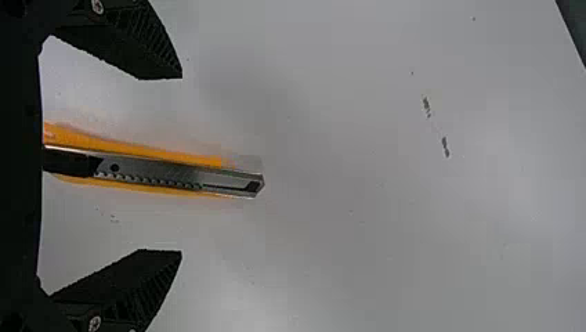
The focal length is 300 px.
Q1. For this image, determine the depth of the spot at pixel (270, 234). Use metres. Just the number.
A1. 0.232

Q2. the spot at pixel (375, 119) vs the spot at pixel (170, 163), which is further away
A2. spot at pixel (375, 119)

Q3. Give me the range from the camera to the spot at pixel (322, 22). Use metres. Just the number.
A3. 0.220

